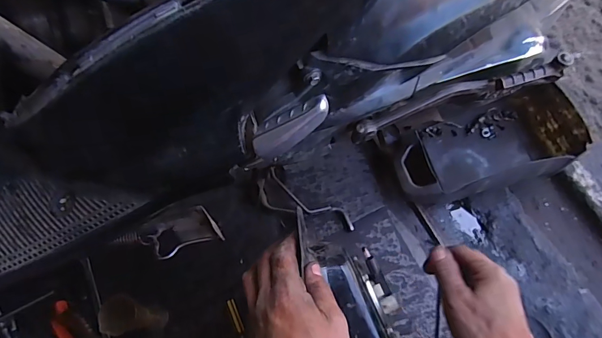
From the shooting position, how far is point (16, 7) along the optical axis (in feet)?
1.083

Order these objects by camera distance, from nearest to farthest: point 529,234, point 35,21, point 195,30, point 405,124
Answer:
point 195,30 < point 35,21 < point 405,124 < point 529,234

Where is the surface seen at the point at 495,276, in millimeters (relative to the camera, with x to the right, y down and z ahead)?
(182, 101, 370)

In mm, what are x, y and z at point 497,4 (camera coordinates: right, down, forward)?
(175, -146, 353)

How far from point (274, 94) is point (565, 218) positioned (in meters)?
0.665

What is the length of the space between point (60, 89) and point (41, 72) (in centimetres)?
3.6

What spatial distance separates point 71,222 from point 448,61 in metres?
0.431

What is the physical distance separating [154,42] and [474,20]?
274mm

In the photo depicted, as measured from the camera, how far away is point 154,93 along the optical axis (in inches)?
11.36

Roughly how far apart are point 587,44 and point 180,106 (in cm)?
92.2

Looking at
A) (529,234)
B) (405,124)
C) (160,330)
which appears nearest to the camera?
(405,124)

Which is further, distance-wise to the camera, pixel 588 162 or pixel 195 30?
pixel 588 162

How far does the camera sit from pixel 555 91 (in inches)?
28.29

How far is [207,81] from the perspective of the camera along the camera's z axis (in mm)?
284

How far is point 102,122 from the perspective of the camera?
0.323 meters

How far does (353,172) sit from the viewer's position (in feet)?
2.421

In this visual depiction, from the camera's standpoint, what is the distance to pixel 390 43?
1.117 ft

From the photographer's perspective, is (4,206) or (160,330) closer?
(4,206)

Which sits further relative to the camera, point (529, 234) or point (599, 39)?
point (599, 39)

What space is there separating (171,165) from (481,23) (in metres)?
0.308

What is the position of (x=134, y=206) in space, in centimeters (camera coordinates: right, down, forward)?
(-16.1, 3.6, 38.4)

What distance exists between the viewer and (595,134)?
31.20 inches

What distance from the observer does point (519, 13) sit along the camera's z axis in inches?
18.17
